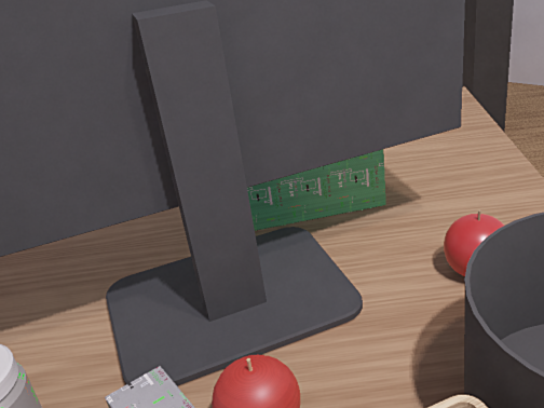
Prompt: For point <515, 285> and point <349, 189>, which is farther from the camera?
Response: Comparing how far point <515, 285> and point <349, 189> are from the camera, the farther is point <349, 189>.

Prompt: Ranking point <342, 165> and the monitor at <144, 119> by distance from the camera, which comes out farther?
Response: In this photo, of point <342, 165> and the monitor at <144, 119>, the more distant one is point <342, 165>.

Prompt: How far off is point <164, 374> from whoever took this picture? In centimetres, please. Roughly is fine.
Response: From the viewpoint of this photo, point <164, 374> is 47 cm away.

Prompt: How far away does point <245, 4> sit from the point where this was shot? In centimetres, please. Roughly is fine.
Response: The range from the camera to point <245, 4> is 47 cm.

Prompt: Can you measure point <245, 4> to the monitor at <144, 119>? In centimetres, please. Roughly is fine.
Response: Going straight from point <245, 4> to the monitor at <144, 119> covers 12 cm.

